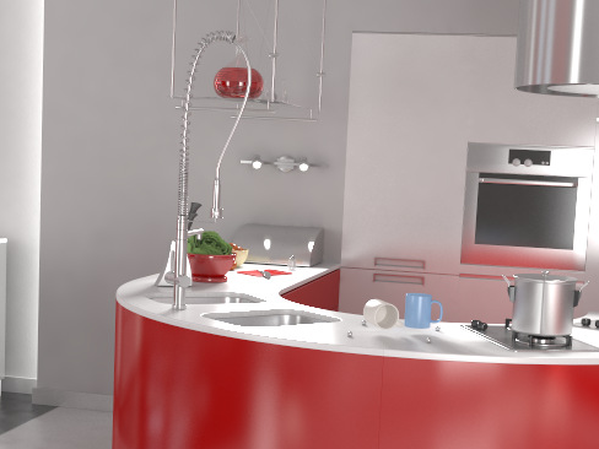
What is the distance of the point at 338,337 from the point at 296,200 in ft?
7.86

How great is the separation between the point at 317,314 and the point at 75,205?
250 cm

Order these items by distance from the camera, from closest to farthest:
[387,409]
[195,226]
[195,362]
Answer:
[387,409], [195,362], [195,226]

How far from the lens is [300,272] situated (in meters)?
4.96

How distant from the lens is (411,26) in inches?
211

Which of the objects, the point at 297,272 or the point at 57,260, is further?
the point at 57,260

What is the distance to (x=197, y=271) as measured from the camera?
4421mm

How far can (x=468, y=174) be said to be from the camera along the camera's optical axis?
534 centimetres

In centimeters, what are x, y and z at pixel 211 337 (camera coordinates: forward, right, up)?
(329, -27, -34)

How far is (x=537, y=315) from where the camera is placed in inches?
124

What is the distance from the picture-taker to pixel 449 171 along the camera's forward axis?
5.35 meters

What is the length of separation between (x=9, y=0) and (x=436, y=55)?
2.41 metres

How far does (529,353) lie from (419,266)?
92.9 inches

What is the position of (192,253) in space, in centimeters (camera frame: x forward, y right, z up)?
(440, -43, -12)

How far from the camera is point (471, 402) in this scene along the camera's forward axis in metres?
3.01

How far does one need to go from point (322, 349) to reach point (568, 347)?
730 mm

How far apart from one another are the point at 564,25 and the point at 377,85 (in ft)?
7.48

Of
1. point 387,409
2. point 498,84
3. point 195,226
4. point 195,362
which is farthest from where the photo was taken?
point 195,226

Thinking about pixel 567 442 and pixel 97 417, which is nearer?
pixel 567 442

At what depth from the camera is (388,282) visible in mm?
5451

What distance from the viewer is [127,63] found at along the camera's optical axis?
18.7 feet

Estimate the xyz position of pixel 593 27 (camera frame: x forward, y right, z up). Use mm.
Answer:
(3113, 835, 558)

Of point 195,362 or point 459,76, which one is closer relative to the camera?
point 195,362
